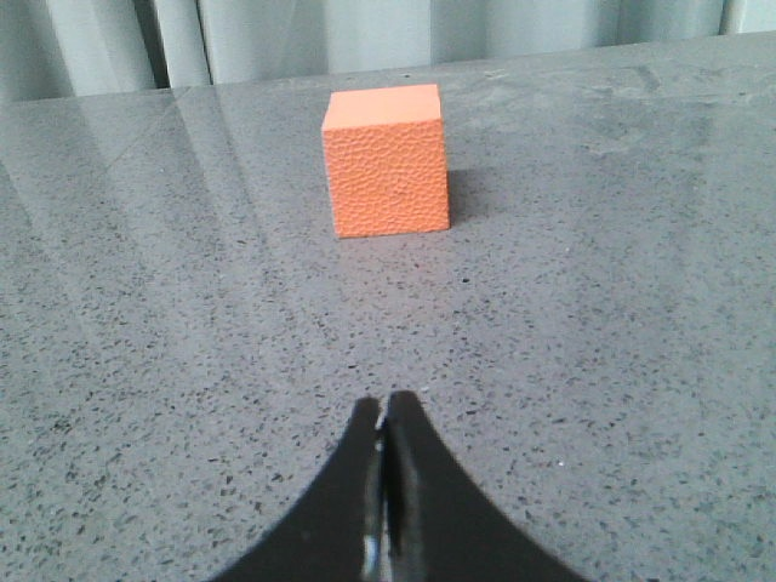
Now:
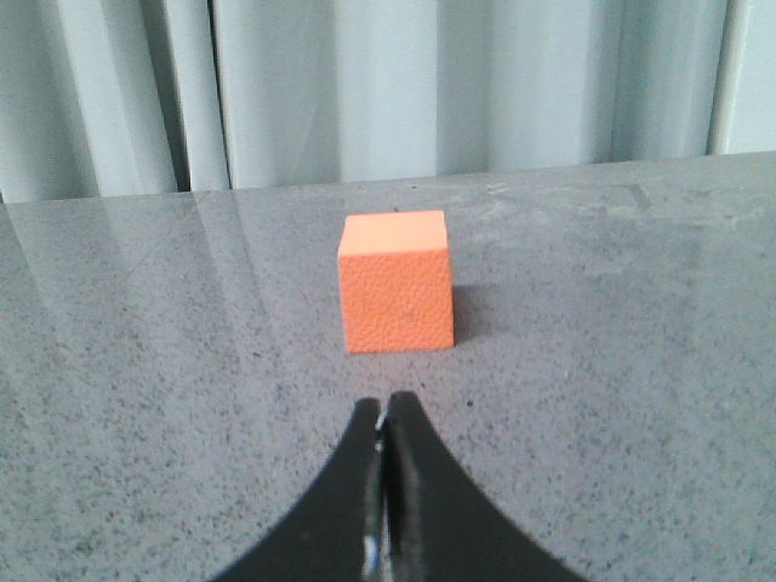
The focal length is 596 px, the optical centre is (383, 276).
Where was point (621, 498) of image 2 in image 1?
[624, 363]
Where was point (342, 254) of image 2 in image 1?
[327, 128]
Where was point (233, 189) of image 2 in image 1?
[214, 85]
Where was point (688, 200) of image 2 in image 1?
[699, 79]
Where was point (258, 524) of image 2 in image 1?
[245, 398]
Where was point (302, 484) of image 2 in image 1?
[291, 361]
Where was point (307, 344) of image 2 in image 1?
[294, 231]
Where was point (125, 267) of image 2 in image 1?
[102, 163]
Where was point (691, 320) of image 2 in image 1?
[701, 194]
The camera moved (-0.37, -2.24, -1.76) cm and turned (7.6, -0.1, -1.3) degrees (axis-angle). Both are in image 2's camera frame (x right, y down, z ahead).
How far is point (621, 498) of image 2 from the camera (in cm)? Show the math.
Same point in image 1: (624, 363)
Lens distortion: small
With the camera's turn undone = (624, 363) rotated by (-7.6, 0.1, 1.3) degrees = (629, 452)
Parallax in y = 452 - 498 = -46 px
Pixels from centre = 452 - 276 = 176 px
Depth = (focal length * move down - pixels from centre * move ahead) / parallax = (596 * (-2.24) - 176 * (-1.76)) / (-46) = (-1335.04 - (-309.76)) / (-46) = -1025.28 / (-46) = 22.3 cm
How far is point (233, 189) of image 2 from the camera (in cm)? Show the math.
Same point in image 1: (214, 85)
Lens distortion: small
With the camera's turn undone = (214, 85) rotated by (-7.6, 0.1, 1.3) degrees = (224, 166)
Parallax in y = 166 - 189 = -23 px
Pixels from centre = 166 - 276 = -110 px
Depth = (focal length * move down - pixels from centre * move ahead) / parallax = (596 * (-2.24) - (-110) * (-1.76)) / (-23) = (-1335.04 - 193.6) / (-23) = -1528.64 / (-23) = 66.5 cm
